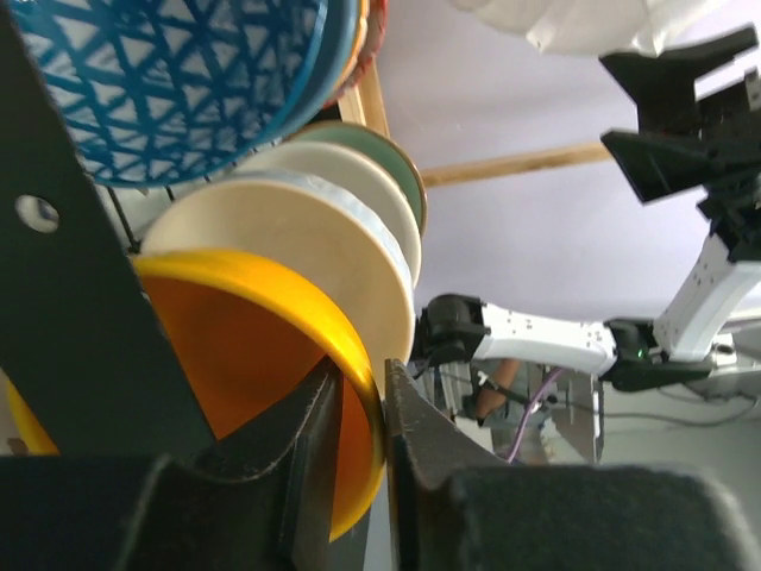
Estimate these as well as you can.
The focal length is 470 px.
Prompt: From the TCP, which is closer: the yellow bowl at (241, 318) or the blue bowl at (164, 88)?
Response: the yellow bowl

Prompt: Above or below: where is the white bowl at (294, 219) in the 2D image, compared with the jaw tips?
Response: above

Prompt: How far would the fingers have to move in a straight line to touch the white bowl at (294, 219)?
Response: 5.9 cm

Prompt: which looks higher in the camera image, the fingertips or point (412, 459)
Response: the fingertips

